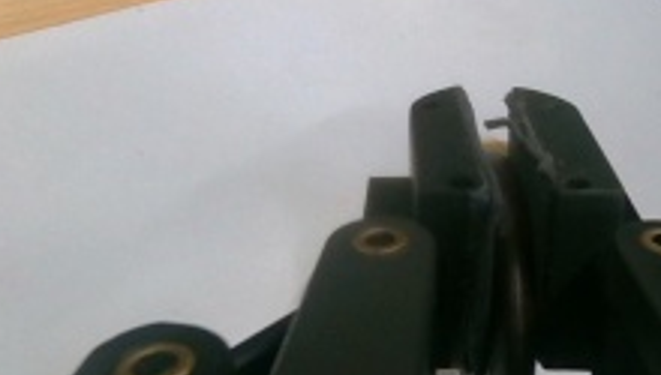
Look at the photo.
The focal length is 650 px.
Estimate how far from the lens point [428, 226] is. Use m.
0.089

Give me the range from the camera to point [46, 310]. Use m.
0.235

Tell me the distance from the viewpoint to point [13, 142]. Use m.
0.257

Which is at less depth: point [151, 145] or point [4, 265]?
point [4, 265]

